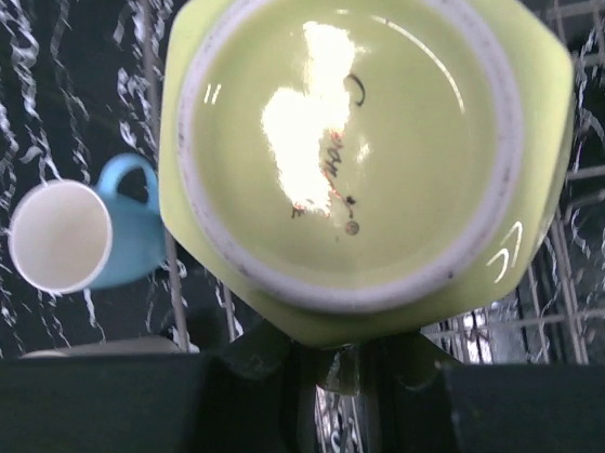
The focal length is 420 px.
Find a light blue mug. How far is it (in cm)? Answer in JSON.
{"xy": [80, 237], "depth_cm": 35.9}
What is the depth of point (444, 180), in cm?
7.2
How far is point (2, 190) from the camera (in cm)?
43.0
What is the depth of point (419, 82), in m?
0.071
